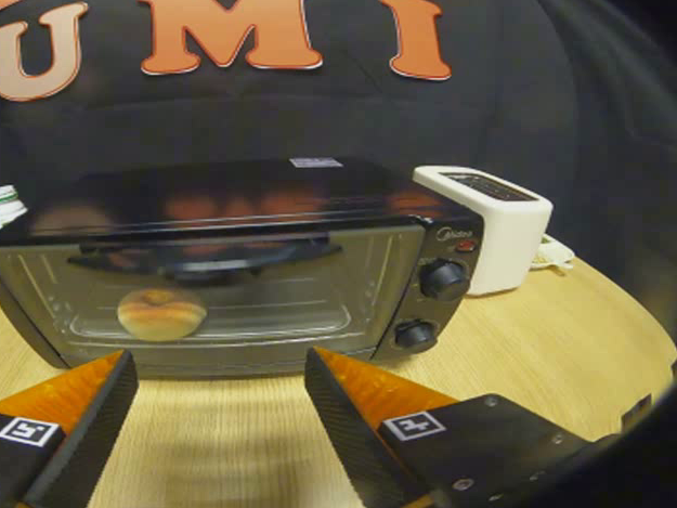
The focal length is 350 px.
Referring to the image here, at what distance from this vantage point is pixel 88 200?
253mm

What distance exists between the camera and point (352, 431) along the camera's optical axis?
10.0 centimetres

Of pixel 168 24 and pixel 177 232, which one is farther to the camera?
pixel 168 24

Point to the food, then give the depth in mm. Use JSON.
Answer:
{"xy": [160, 313], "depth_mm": 231}

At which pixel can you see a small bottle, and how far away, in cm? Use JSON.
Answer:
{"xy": [5, 208], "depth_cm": 29.5}

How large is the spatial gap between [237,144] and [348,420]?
626 mm

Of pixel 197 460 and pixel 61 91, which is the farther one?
pixel 61 91

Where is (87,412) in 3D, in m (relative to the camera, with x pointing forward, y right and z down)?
(0.081, -0.074, 0.061)

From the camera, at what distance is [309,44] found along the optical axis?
1.789 ft

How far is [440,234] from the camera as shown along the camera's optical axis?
24.7cm

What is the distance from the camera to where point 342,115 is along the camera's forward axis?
2.094ft

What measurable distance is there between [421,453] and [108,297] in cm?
23.1

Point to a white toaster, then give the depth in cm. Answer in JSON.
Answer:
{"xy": [496, 224], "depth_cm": 44.4}

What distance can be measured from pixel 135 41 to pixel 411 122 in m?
0.56

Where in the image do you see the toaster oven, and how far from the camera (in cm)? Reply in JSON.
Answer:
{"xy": [232, 268], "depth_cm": 22.2}

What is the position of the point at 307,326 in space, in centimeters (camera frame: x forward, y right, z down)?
(27.7, -2.3, 6.6)

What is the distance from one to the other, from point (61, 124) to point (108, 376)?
68.9 cm

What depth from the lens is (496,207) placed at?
43.9 cm

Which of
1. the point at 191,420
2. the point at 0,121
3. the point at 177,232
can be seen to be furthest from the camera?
the point at 0,121

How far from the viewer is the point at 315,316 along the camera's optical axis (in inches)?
10.74

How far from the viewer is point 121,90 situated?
1.646ft
